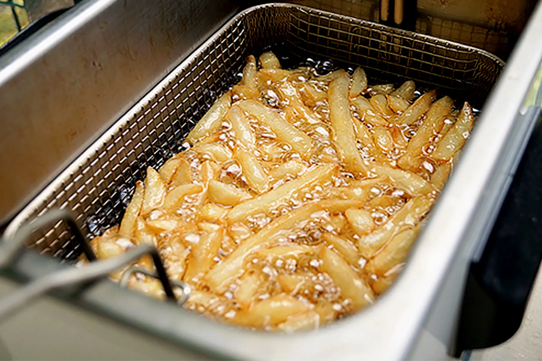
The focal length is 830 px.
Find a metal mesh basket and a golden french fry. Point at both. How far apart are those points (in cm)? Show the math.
Metal mesh basket: at (215, 76), depth ≈ 49.9 cm
Golden french fry: at (254, 245), depth ≈ 39.4 cm
Offset across the image ≈ 9.6 cm
Depth offset = 49.9 − 39.4 = 10.5 cm
Straight-line distance = √(offset across the image² + depth offset²) = √(9.6² + 10.5²) = 14.2 cm
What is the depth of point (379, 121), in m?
0.47
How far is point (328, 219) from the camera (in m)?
0.41
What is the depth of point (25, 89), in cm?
39.8
